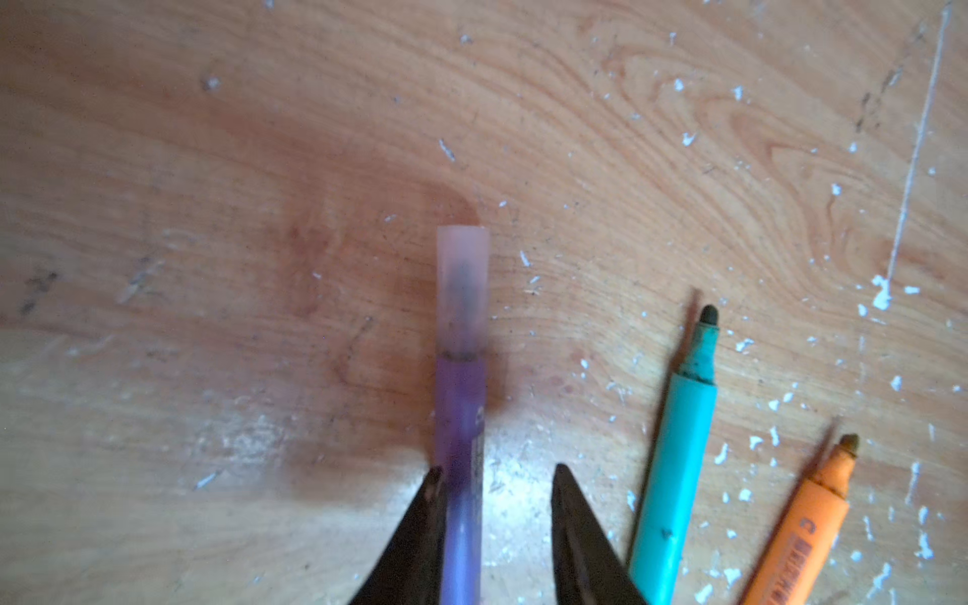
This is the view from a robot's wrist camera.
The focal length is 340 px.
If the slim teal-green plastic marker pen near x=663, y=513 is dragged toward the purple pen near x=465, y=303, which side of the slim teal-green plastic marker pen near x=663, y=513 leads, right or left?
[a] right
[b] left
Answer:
b
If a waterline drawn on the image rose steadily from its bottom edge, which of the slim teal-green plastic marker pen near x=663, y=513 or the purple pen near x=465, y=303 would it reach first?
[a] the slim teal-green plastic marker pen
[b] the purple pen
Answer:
a
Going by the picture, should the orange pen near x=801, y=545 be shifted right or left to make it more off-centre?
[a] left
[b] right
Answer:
b
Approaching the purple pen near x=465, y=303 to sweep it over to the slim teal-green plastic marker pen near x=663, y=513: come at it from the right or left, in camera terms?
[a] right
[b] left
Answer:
b
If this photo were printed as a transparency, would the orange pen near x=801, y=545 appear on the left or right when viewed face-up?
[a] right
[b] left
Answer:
a
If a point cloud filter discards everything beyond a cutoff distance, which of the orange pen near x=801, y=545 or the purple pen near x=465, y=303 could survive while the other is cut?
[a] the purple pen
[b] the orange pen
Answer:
a
